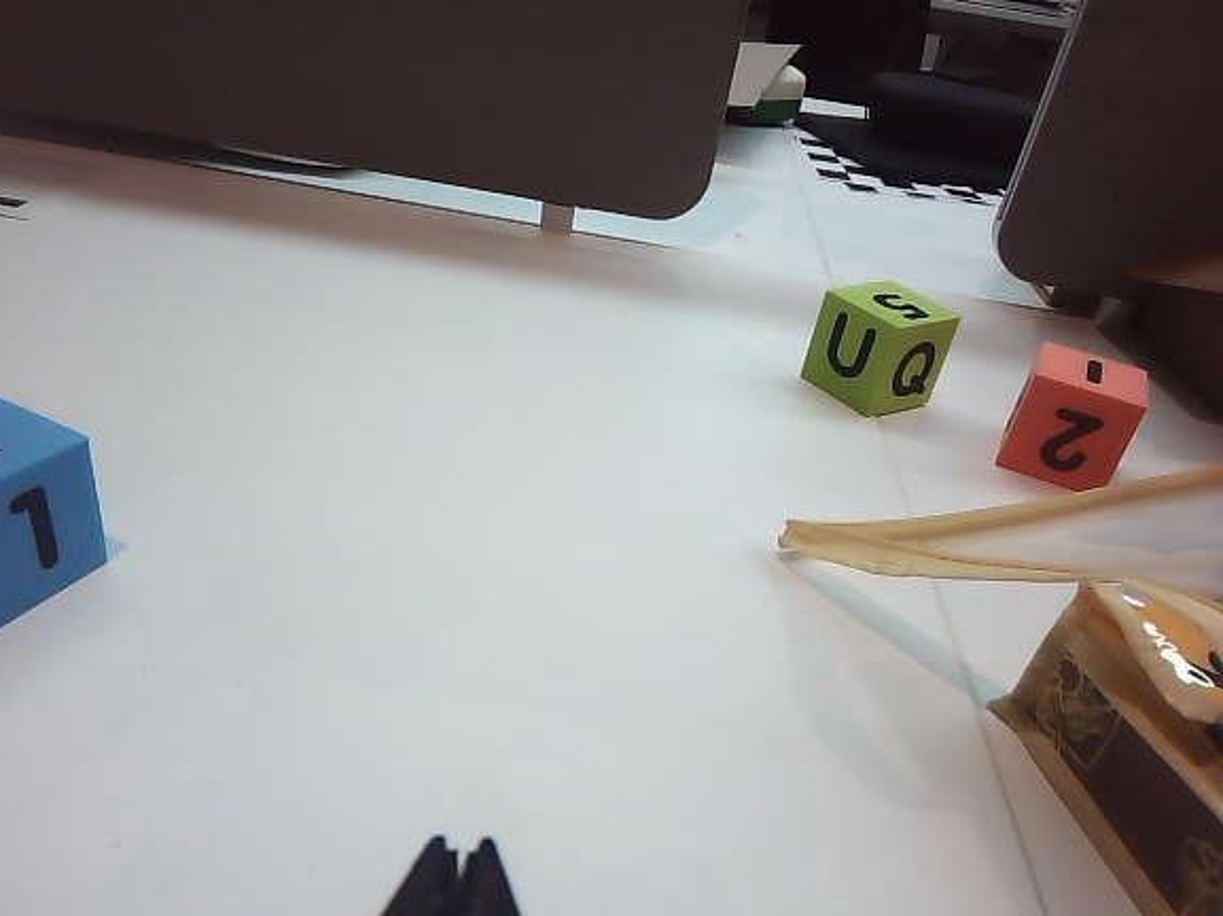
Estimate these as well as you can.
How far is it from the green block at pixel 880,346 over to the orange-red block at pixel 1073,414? 95 mm.
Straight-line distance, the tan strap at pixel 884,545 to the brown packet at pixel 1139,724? 130 mm.
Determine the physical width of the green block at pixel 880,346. 71 mm.
